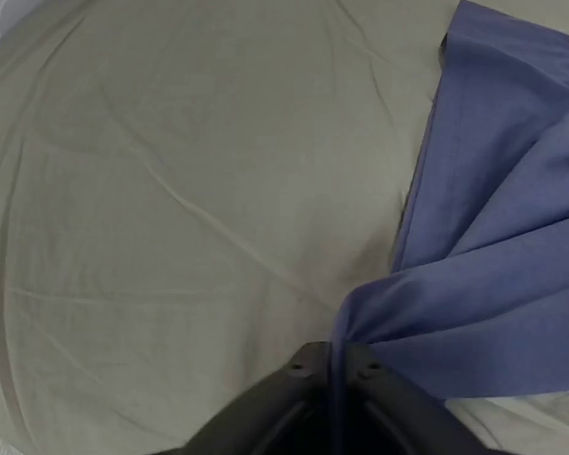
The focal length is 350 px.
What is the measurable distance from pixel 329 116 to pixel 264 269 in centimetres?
12.6

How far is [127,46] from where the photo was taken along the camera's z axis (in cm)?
37.8

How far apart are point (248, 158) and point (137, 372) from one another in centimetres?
14.9

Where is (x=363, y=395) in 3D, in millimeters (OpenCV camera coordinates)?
(18, 42, 78)

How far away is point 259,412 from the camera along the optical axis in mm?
73

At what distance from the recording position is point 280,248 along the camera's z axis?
0.19 m

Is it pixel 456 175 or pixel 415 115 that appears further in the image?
pixel 415 115

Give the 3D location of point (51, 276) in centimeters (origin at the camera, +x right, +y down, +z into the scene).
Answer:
(-15.7, 3.6, 20.4)

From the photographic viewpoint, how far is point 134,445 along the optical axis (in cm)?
14.2

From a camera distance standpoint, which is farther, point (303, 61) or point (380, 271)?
point (303, 61)

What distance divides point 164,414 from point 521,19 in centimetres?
51.0

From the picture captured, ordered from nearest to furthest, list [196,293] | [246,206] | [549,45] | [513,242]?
[513,242] → [196,293] → [246,206] → [549,45]

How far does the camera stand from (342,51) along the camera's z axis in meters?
0.29

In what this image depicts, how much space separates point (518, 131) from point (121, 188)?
0.930ft

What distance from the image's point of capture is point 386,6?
34.1 centimetres

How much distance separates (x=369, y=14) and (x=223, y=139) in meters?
0.23

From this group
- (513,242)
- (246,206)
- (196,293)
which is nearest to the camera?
(513,242)

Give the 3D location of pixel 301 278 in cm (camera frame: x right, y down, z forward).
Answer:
(0.8, 2.6, 17.9)

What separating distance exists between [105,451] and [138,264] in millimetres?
107

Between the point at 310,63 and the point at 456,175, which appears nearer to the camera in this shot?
the point at 456,175

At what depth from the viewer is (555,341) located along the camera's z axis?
117 millimetres

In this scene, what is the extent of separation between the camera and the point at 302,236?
19.3 cm

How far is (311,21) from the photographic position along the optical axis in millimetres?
337
